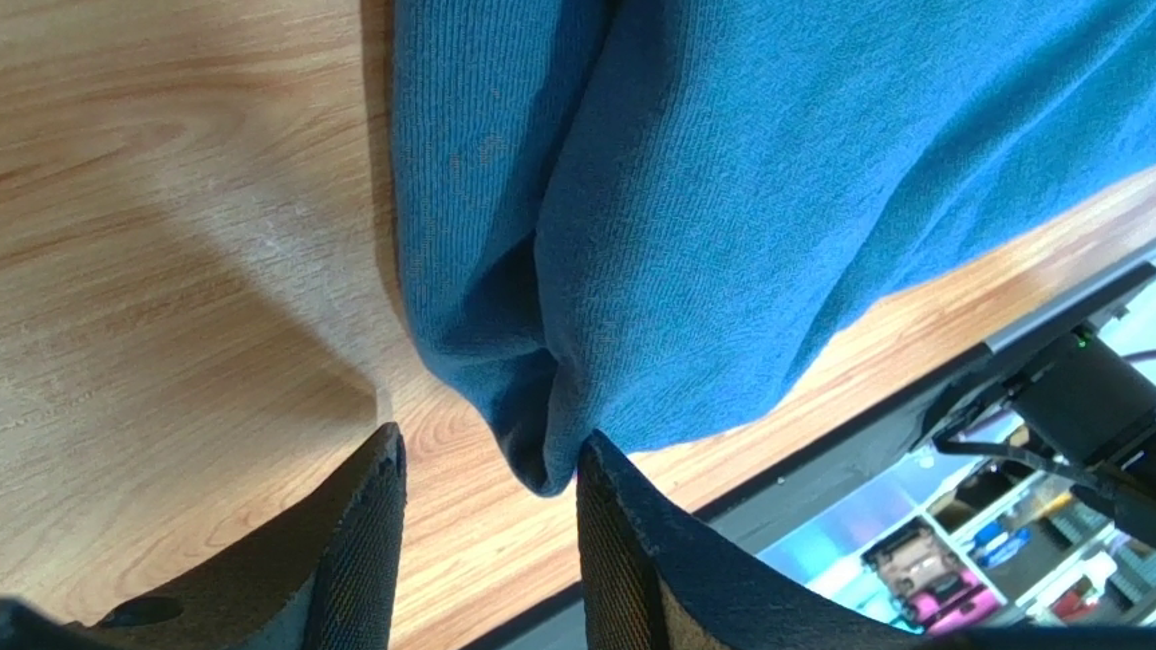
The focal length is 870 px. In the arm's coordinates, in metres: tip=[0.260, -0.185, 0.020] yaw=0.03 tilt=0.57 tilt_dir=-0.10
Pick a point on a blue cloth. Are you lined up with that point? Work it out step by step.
Blue cloth: pixel (786, 60)
Spot straight below the gripper: (471, 418)
Offset right in the image ≈ 0.047 m
Offset up in the image ≈ 0.060 m
Image right, in the arm's axes = (cos(yaw), sin(yaw)) = (cos(0.03), sin(0.03)) = (1.000, 0.030)
Image up, in the arm's axes = (-sin(yaw), cos(yaw)) = (-0.030, 1.000)
Move = offset right * image right + offset up * image up = 0.047 * (1.000, 0.030) + 0.060 * (-0.030, 1.000) = (0.045, 0.061) m
Target = tip + move = (0.260, -0.185) + (0.045, 0.061) = (0.305, -0.124) m
Distance to move = sqrt(0.045^2 + 0.061^2) = 0.076 m
Lined up (within 0.02 m)? 0.076 >= 0.02, so no
